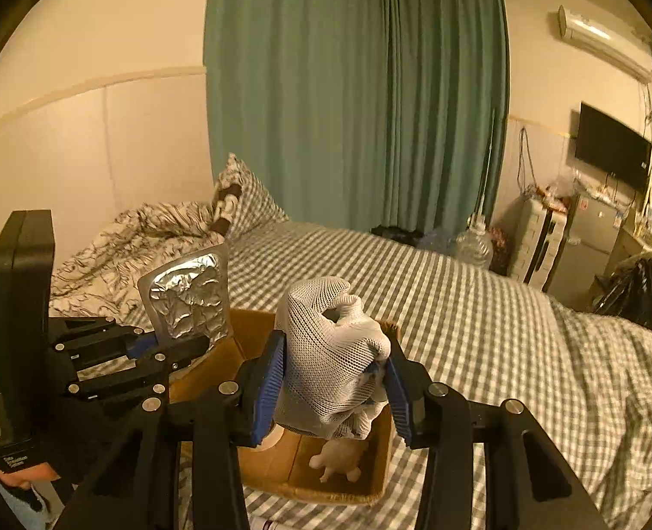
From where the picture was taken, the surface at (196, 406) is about sixty-six millimetres away.
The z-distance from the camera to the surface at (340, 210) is one thousand six hundred six millimetres.
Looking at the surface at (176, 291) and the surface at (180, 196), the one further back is the surface at (180, 196).
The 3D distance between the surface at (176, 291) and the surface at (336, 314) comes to one hundred three millimetres.
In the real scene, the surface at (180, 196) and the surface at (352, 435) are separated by seven hundred eighty-eight millimetres, point to point.
